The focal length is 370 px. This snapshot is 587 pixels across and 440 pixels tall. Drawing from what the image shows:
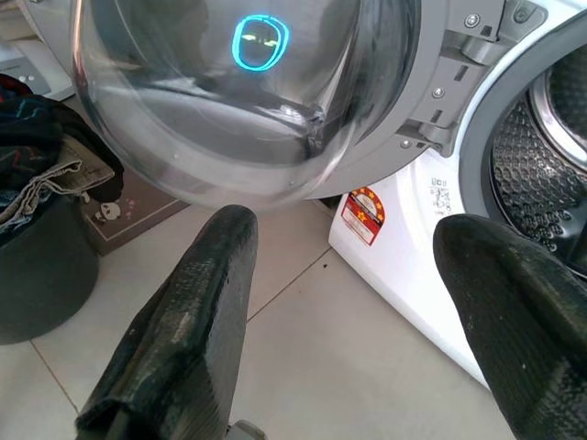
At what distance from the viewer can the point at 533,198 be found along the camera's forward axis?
0.496 meters

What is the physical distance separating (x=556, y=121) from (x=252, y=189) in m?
0.357

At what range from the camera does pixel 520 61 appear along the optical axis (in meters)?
0.332

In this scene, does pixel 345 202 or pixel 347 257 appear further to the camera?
pixel 347 257

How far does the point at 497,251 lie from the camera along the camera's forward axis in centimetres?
7.3

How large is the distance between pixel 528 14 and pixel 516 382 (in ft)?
1.141

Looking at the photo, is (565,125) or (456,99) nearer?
(456,99)

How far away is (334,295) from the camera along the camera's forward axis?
696mm

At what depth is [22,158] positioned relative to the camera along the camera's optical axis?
36.5cm

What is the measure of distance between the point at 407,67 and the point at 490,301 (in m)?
0.312

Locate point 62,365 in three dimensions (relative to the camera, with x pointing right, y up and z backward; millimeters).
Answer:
(-351, -228, -562)

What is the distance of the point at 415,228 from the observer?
505 millimetres

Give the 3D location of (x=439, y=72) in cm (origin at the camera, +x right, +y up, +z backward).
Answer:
(13.1, 12.9, -34.1)

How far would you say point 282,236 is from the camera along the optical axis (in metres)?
0.761

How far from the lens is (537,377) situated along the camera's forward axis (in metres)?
0.062

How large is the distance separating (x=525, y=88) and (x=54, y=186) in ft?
1.594

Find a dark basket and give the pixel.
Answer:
[41,266]

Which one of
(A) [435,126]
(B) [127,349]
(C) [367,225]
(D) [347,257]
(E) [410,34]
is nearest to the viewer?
(B) [127,349]
